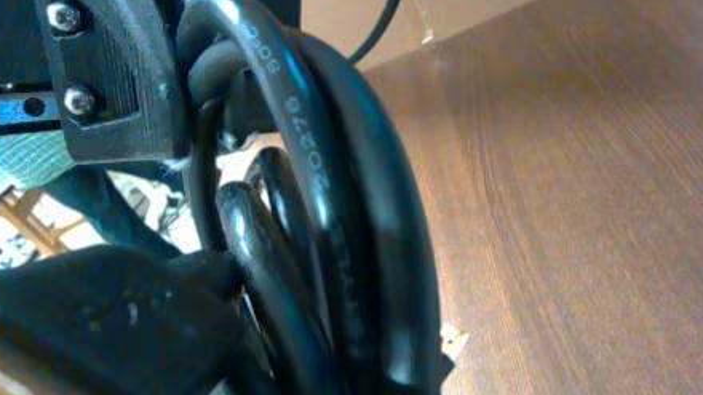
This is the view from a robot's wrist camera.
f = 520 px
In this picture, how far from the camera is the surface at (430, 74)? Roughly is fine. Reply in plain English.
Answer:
Relative to the camera, the surface at (430, 74) sits at a depth of 79 centimetres.
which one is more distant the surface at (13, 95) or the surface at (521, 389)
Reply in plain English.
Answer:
For the surface at (13, 95) versus the surface at (521, 389), the deeper object is the surface at (521, 389).
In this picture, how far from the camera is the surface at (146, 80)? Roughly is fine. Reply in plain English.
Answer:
The distance between the camera and the surface at (146, 80) comes out to 10 centimetres.
